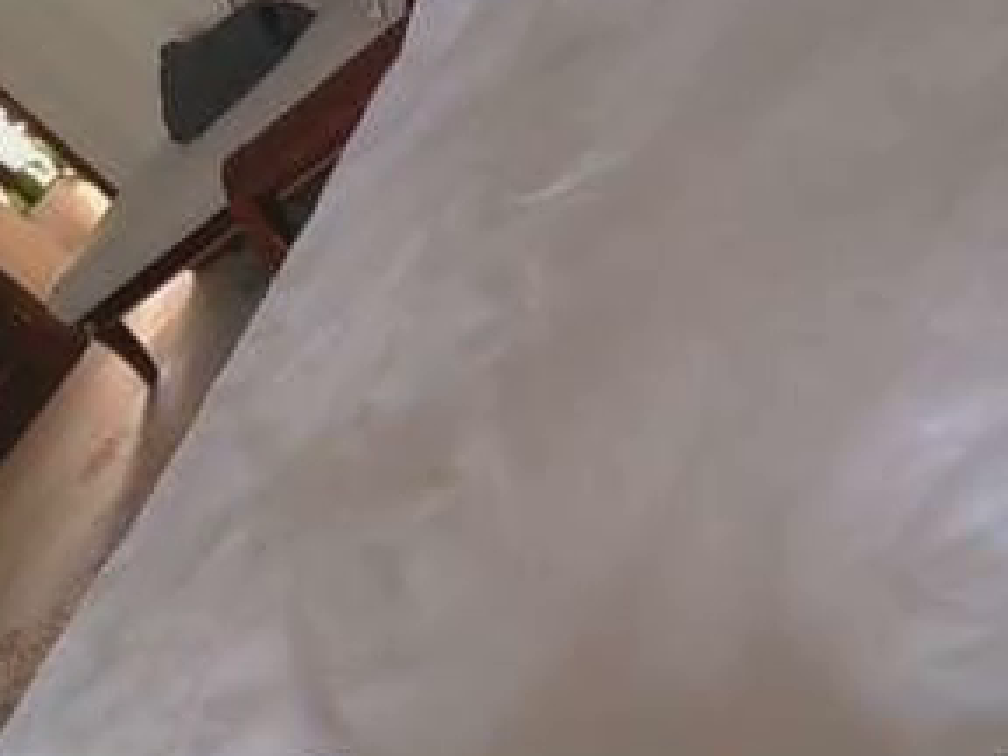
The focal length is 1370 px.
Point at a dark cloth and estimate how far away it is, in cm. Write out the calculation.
Position in the image: (204, 71)
Endpoints: (161, 109), (284, 0)
Size in the image = √((284 − 161)² + (109 − 0)²) = 164 px
Real size ≈ 44.3 cm
Depth = focal length × real size ÷ size in the image = 1370 × 44.3 ÷ 164 = 370.1 cm
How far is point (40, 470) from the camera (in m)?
4.19
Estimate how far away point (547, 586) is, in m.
0.46
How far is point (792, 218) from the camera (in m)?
0.51
